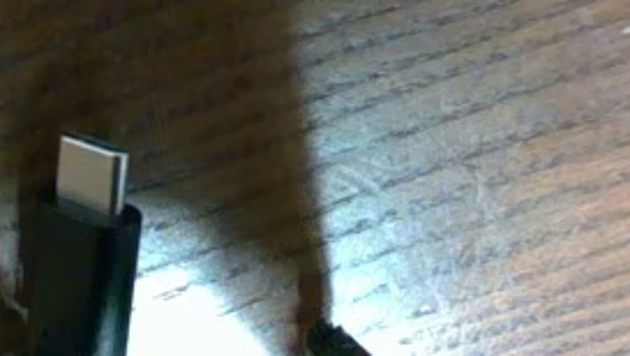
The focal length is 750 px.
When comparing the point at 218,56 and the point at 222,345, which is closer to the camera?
the point at 218,56

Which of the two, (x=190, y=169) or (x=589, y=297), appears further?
(x=589, y=297)

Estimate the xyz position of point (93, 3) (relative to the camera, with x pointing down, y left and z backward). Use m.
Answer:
(-0.017, 0.021, -0.068)

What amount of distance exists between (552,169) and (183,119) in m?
0.04

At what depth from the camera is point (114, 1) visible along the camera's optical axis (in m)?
0.07

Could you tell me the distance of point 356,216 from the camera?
3.54 inches

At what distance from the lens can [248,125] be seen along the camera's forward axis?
8.0 cm

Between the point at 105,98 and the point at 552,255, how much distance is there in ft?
0.20

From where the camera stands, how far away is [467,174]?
9.1cm

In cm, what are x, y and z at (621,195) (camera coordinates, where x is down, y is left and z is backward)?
(0.2, -3.5, -9.9)

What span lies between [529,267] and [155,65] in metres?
0.06

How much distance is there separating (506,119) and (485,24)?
12mm

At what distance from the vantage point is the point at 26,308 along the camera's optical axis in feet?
0.28

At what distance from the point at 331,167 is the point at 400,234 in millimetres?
14

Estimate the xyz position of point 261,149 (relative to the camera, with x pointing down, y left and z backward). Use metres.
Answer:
(-0.003, 0.006, -0.082)

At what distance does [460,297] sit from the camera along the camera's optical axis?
0.10m

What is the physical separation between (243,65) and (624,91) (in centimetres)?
4.3

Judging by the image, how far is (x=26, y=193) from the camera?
0.08 m

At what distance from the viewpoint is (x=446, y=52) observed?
82mm

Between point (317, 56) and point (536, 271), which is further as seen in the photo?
point (536, 271)

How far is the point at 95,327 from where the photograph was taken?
7.9 centimetres
